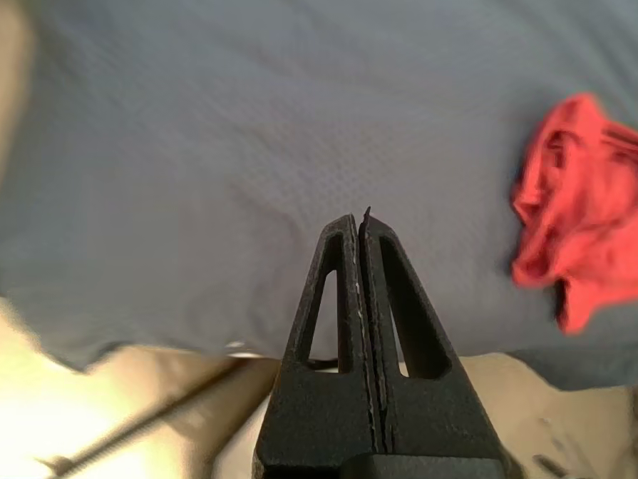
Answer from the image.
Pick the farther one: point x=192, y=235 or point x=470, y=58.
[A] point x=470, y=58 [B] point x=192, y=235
A
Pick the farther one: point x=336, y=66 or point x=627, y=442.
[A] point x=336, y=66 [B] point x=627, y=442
B
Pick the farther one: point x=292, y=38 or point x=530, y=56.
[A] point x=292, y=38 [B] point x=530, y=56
B
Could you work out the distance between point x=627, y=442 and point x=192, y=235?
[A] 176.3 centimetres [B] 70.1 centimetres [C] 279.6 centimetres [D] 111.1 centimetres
D
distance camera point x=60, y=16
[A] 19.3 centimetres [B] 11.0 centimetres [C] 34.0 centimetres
C
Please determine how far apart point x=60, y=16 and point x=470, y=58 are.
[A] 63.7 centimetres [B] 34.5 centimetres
B
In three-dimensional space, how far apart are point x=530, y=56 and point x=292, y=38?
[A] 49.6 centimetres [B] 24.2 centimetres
B
